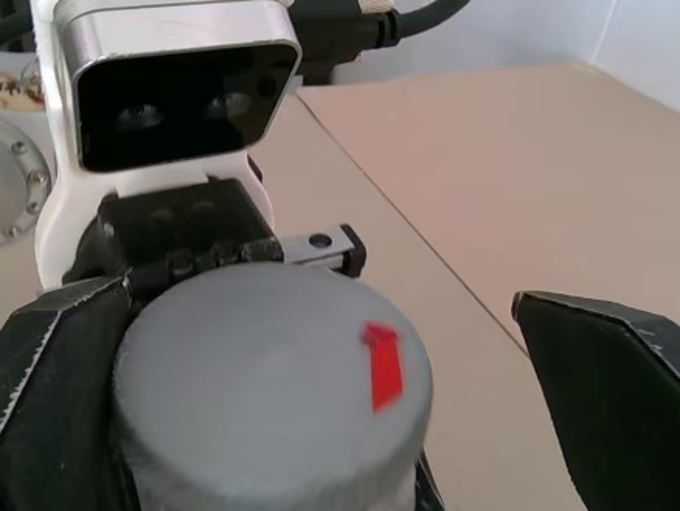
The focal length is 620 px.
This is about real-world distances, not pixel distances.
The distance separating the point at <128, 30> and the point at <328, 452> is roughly seven centimetres.
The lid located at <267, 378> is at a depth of eight centimetres.
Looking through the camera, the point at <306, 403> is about eight centimetres away.
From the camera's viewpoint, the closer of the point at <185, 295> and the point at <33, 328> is the point at <33, 328>.
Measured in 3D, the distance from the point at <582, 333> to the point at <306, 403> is four centimetres.
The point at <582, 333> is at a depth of nine centimetres.
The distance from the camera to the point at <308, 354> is nine centimetres.
